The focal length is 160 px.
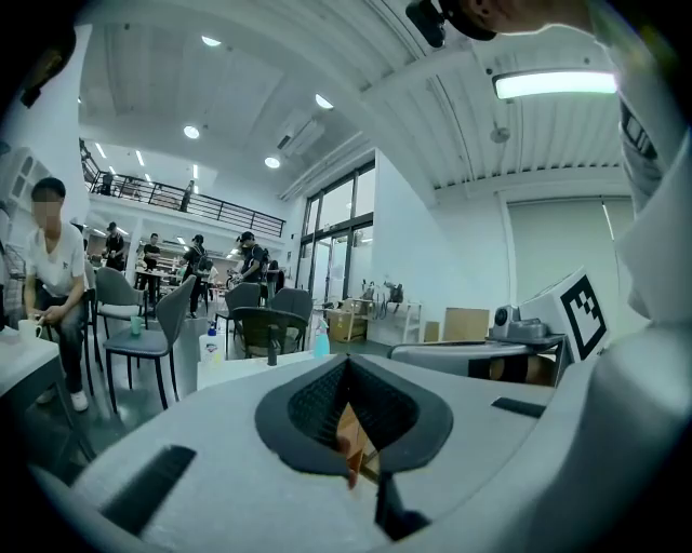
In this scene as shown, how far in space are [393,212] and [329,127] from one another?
3238 mm

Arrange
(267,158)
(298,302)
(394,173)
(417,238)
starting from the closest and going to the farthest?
(298,302) < (417,238) < (394,173) < (267,158)

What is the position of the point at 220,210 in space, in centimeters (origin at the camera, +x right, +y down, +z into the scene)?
(-439.9, -223.2, 467.3)

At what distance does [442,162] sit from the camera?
5.883 ft

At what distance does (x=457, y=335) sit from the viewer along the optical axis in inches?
77.61

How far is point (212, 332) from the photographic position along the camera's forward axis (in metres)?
0.458

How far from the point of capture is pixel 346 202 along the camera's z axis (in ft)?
14.988

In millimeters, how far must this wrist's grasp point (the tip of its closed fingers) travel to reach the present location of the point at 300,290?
1630

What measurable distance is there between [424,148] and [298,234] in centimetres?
486.1

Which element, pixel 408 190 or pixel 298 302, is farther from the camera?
pixel 408 190

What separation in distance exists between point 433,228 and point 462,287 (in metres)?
1.074

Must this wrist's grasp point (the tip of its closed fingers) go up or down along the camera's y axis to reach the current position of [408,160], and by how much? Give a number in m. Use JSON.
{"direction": "up", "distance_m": 1.408}

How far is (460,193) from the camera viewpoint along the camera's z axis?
2120 mm

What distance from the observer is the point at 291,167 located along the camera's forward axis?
5334 mm

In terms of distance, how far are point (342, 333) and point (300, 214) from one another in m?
4.903

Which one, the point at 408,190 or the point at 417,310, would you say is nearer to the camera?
the point at 417,310

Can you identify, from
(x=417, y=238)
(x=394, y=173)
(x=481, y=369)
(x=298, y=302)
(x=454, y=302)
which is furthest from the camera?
(x=394, y=173)

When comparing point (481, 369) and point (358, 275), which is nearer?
point (481, 369)

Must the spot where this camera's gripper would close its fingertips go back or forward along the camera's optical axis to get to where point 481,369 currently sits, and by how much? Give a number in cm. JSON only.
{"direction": "back", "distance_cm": 2.5}

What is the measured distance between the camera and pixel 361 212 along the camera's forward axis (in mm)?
4116

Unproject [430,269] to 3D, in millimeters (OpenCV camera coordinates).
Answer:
(1376, -63, 2439)

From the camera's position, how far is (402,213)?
2919mm

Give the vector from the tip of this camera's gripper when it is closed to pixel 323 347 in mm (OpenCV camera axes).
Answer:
(-116, 320, 663)

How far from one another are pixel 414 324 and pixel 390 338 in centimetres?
59.9

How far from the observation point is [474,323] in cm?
184.6

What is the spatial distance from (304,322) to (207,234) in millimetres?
5747

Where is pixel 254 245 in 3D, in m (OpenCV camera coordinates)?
(-1.465, -0.449, 2.413)
